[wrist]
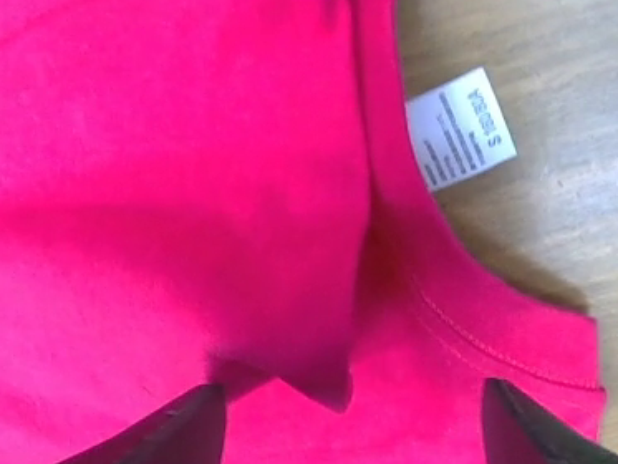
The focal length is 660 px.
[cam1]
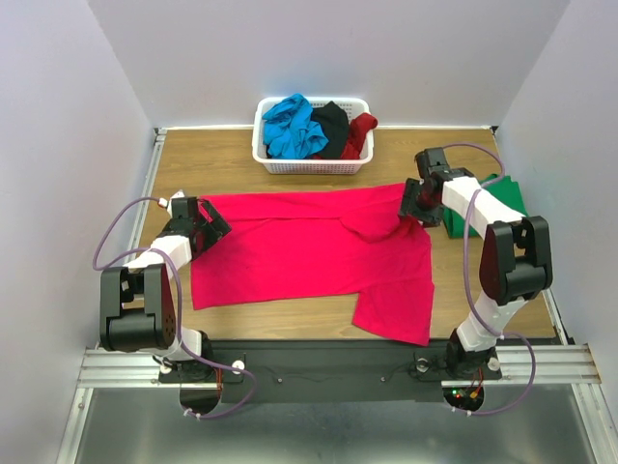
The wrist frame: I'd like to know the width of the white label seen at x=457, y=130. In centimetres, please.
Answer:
About 2.4 cm.
